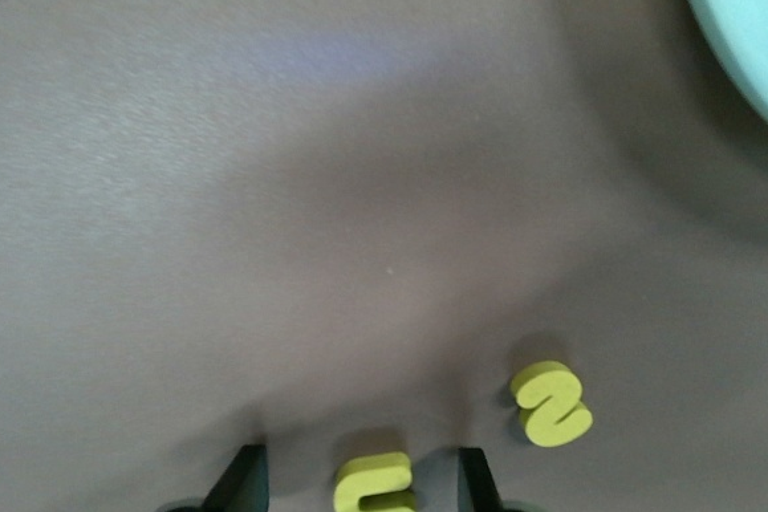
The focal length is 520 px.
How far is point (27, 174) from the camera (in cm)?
13.0
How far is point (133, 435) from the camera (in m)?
0.151
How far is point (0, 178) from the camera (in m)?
0.130
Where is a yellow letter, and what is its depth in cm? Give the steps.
Position in the image: (374, 502)
Edges: (333, 500), (408, 490)
Size in pixels = √((408 − 333)² + (500 − 490)²) = 76 px
Real size ≈ 2.4 cm
Depth = focal length × real size ÷ size in pixels = 520 × 2.4 ÷ 76 = 16.4 cm
